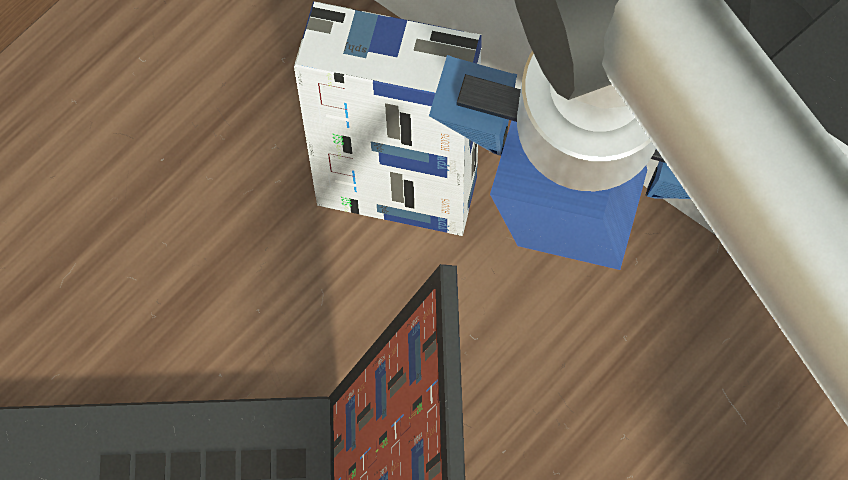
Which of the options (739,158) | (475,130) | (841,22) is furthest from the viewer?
(841,22)

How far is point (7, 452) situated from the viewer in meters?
0.984

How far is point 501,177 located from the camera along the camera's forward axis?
0.866m

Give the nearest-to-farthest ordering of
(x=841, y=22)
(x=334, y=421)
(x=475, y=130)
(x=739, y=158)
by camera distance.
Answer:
(x=739, y=158) < (x=475, y=130) < (x=334, y=421) < (x=841, y=22)

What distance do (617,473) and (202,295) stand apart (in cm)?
25.3

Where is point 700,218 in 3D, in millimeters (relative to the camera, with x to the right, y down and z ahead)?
(158, -12, 1037)

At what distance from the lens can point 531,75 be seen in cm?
75.8

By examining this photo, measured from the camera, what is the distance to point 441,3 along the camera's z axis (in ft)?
3.423

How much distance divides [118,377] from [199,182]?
0.412ft

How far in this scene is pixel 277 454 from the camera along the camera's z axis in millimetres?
981

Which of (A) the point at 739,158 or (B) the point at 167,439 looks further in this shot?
(B) the point at 167,439

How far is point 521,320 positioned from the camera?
1.022 m

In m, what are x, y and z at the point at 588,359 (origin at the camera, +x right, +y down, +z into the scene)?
(0.092, 0.067, 1.013)

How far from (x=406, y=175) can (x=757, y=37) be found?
24.6 cm

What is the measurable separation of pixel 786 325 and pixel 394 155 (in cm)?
44.2

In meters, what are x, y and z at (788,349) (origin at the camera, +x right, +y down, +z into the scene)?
(0.203, 0.061, 1.014)

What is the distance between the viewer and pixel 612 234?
2.914 feet

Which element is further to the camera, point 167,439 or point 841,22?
point 841,22

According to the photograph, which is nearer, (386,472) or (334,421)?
(386,472)

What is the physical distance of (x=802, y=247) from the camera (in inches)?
21.21

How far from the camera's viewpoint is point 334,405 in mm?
981

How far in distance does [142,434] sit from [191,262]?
0.108 meters

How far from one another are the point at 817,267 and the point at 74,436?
1.823ft
